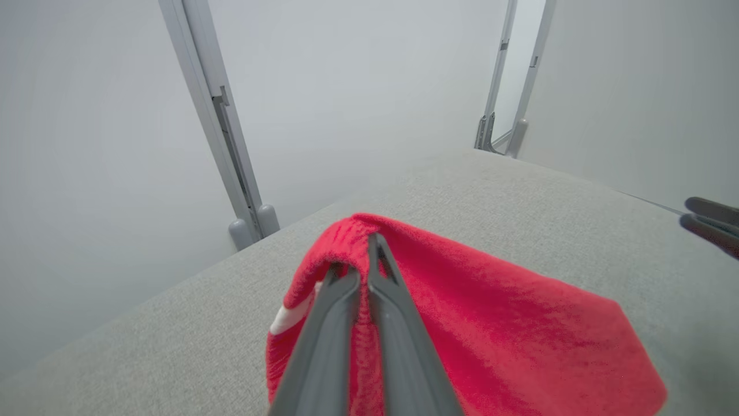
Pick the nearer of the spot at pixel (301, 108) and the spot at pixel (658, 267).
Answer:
spot at pixel (658, 267)
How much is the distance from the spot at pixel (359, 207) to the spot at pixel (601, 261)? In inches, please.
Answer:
12.1
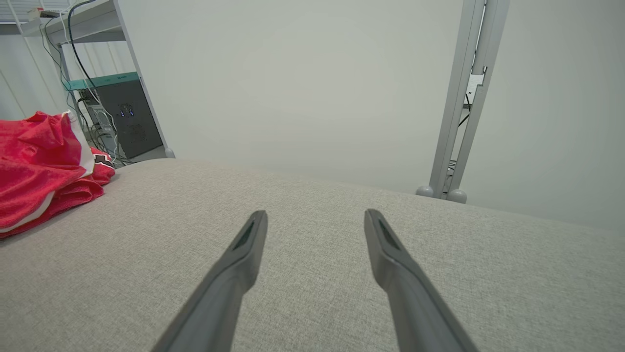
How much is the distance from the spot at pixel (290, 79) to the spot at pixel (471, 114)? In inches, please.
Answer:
16.6
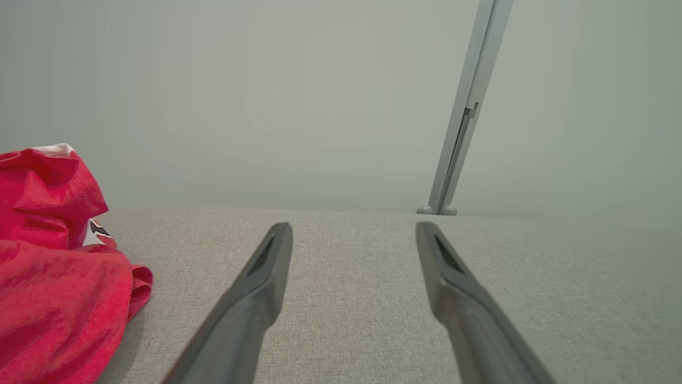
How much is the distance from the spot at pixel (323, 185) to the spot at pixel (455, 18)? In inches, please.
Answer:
17.5
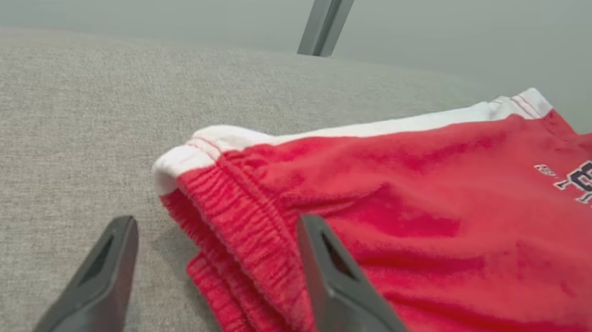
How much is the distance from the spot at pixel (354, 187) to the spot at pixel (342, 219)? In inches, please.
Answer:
0.4
